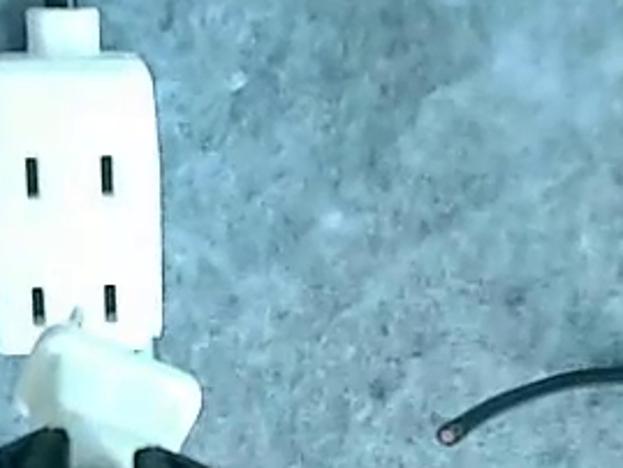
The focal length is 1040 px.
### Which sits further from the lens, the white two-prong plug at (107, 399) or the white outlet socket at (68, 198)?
the white outlet socket

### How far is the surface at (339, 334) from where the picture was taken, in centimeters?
approx. 20.2 cm

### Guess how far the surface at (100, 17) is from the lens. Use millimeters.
approx. 175 mm

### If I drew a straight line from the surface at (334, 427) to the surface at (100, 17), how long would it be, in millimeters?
approx. 91 mm

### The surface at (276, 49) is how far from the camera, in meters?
approx. 0.183 m

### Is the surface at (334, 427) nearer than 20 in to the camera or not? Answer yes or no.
yes

